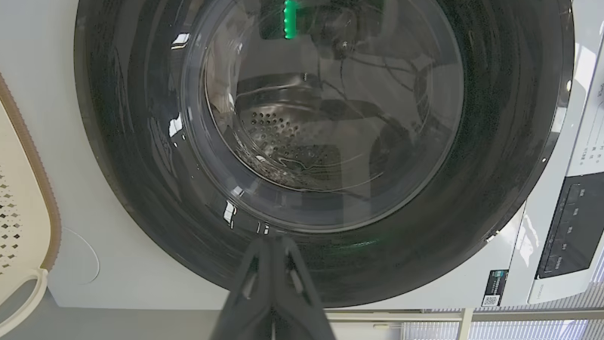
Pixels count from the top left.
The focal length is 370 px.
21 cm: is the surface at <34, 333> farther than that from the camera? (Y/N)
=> Y
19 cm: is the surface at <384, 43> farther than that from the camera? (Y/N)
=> Y
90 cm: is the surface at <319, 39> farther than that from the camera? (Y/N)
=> N
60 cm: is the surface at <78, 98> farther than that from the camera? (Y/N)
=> N
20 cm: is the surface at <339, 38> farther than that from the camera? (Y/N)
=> Y
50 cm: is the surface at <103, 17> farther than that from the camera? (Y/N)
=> N
